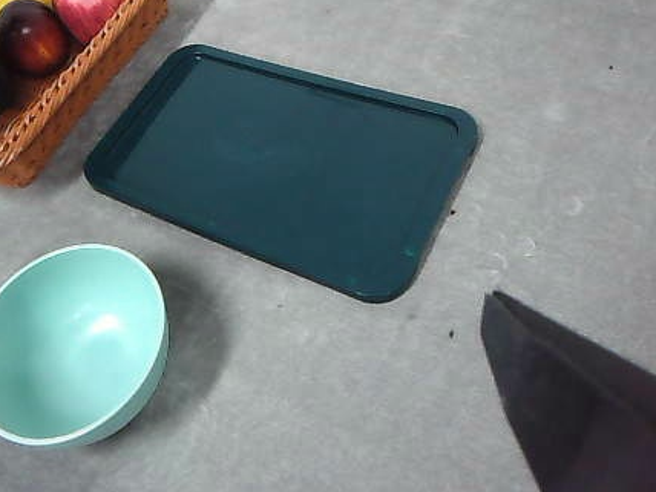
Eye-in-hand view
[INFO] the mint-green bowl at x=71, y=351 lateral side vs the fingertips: left
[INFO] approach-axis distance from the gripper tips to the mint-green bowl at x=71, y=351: 26 cm
